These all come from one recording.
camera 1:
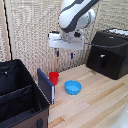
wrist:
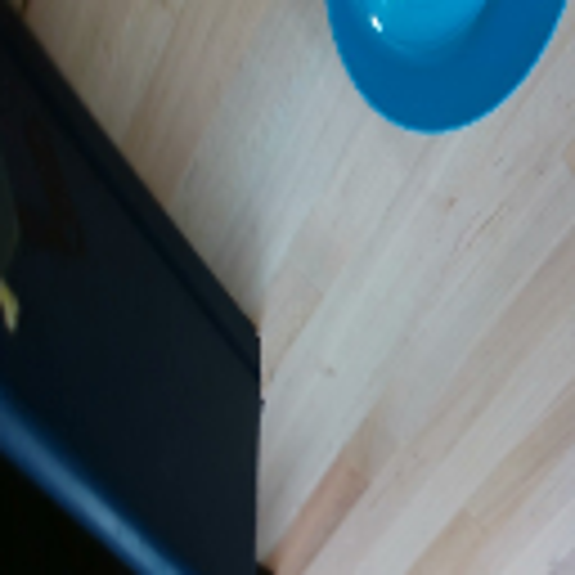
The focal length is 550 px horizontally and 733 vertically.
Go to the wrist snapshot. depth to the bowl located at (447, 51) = 36.1 centimeters
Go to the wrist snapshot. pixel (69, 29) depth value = 35.6 centimeters
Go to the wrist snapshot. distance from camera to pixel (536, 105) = 36.3 centimeters
